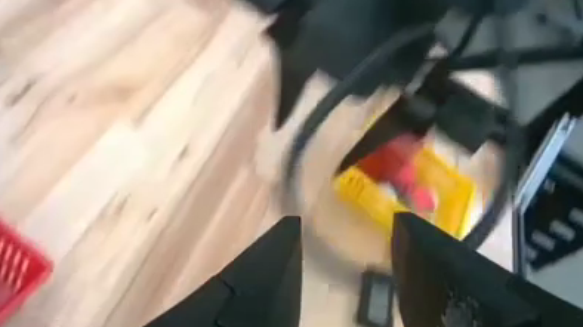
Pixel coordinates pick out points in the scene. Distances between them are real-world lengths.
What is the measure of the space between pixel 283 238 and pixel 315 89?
56.9 cm

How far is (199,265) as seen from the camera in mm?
433

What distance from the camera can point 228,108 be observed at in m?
0.556

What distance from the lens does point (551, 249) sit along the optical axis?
84.2 cm

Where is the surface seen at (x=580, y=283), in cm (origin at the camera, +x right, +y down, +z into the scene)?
(122.7, 50.9, 198.5)

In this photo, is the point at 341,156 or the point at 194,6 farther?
the point at 194,6

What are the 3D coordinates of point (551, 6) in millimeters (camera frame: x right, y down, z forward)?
(1970, -1190, 3515)

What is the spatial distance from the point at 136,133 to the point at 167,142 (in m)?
0.031

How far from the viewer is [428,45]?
0.257m

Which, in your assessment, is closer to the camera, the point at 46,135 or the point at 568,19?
the point at 46,135

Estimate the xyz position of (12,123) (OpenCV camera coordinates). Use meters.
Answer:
(-0.250, -0.036, 0.434)

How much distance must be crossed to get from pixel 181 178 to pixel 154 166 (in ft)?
0.091

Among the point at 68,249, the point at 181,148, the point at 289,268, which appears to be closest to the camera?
the point at 289,268

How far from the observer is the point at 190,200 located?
46.7 cm

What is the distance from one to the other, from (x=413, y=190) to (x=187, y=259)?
0.914ft

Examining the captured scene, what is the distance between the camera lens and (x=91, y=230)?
0.410 metres

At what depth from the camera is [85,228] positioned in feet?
1.341

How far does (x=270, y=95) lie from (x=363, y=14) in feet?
1.198

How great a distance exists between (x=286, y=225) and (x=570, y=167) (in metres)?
0.822

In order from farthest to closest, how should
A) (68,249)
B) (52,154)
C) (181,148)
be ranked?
(181,148), (52,154), (68,249)

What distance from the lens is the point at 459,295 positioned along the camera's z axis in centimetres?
6.9

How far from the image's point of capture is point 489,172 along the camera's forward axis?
703mm
